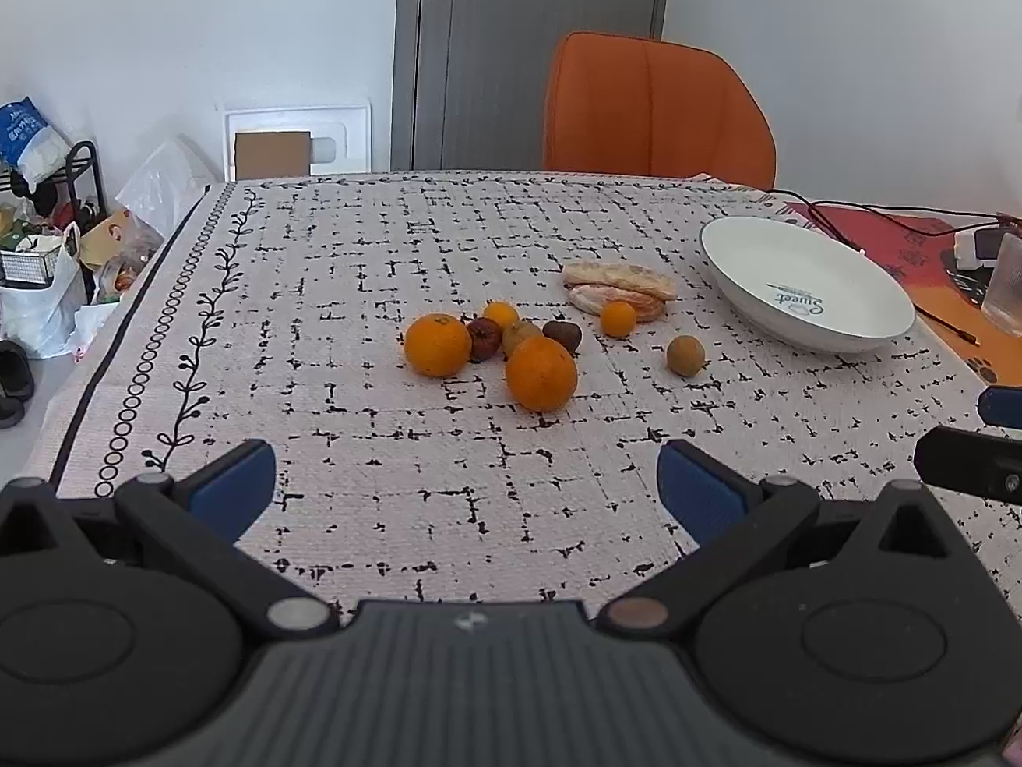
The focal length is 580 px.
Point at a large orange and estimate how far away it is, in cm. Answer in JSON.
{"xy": [542, 376], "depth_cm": 30.8}
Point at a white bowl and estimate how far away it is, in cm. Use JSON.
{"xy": [793, 280], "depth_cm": 47.6}
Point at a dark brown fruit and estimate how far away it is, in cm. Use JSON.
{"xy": [485, 333], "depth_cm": 35.4}
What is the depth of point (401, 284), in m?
0.422
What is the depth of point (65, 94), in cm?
145.9
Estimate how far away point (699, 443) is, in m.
0.306
